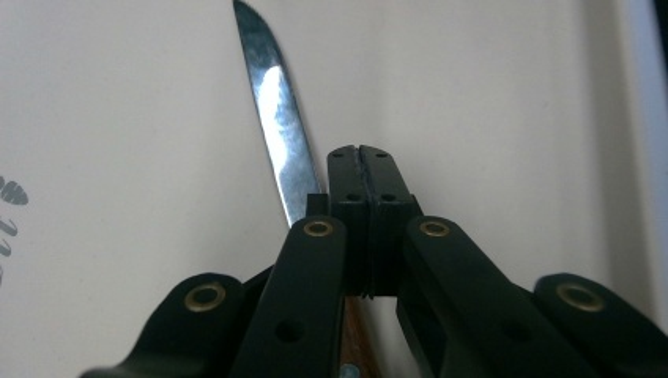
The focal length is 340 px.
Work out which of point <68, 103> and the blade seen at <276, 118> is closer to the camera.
The blade seen at <276, 118>.

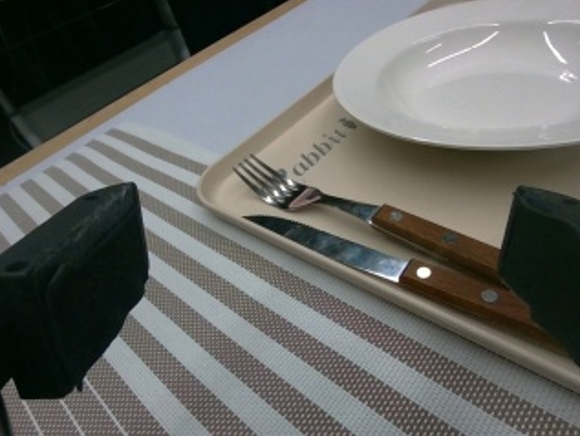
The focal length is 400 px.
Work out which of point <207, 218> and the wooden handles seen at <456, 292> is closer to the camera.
The wooden handles seen at <456, 292>.

